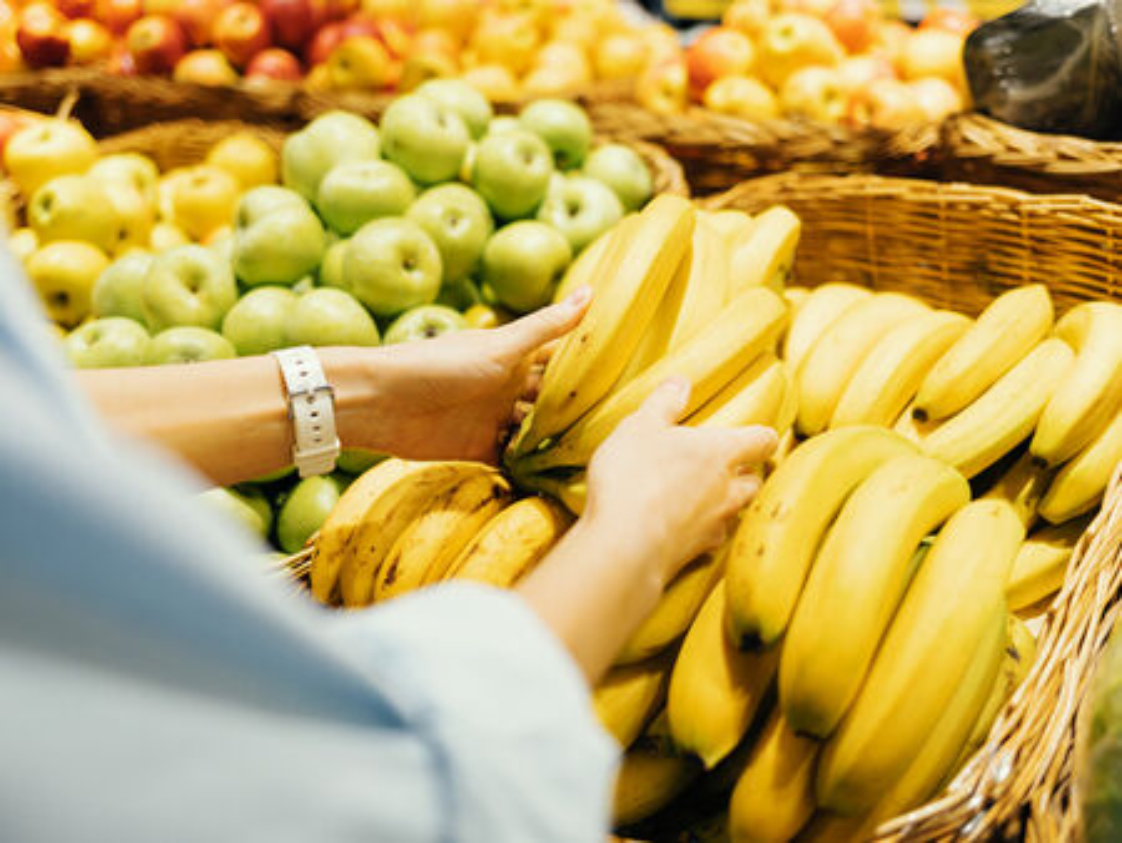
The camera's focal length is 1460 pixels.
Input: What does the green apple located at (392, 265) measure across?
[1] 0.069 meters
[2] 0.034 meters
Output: [1] 0.069 meters
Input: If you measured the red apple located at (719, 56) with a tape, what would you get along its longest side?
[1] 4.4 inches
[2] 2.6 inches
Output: [2] 2.6 inches
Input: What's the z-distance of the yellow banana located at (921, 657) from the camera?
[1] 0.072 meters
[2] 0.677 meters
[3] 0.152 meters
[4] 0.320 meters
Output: [2] 0.677 meters
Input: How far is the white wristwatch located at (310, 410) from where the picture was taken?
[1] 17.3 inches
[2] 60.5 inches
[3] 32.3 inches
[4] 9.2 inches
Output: [3] 32.3 inches
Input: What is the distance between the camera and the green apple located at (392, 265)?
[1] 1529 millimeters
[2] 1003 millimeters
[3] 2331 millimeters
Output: [2] 1003 millimeters
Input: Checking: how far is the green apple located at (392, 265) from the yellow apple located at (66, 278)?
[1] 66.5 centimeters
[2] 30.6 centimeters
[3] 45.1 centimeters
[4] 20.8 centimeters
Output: [2] 30.6 centimeters
